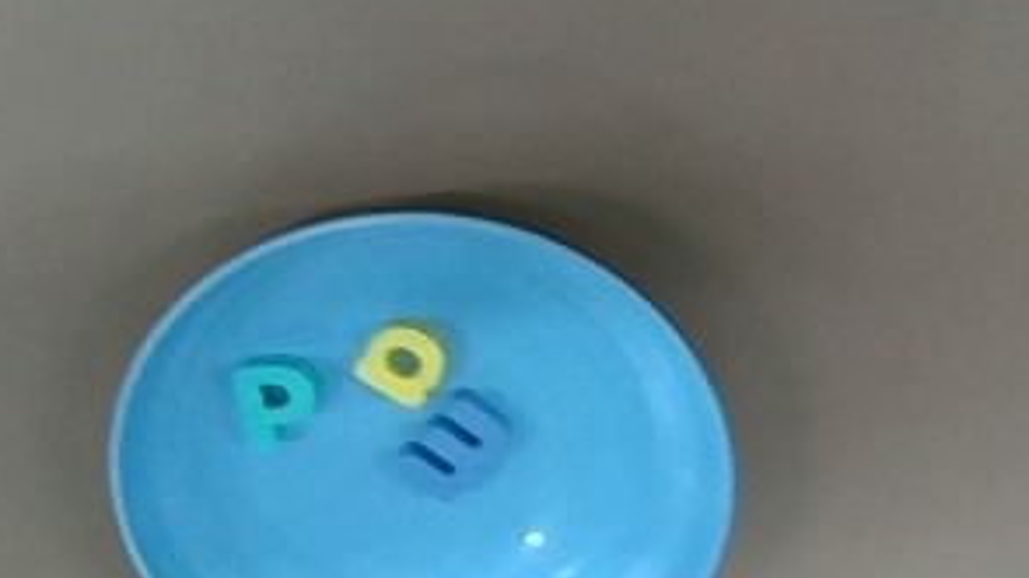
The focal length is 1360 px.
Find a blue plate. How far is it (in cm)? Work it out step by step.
Pixel: (425, 460)
Edges: (113, 471), (729, 471)
Size in the image = 729 − 113 = 616 px
Actual size ≈ 19.6 cm
Depth = focal length × actual size ÷ size in the image = 1360 × 19.6 ÷ 616 = 43.3 cm
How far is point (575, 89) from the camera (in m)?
0.399
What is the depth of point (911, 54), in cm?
39.4
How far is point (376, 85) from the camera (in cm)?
39.7
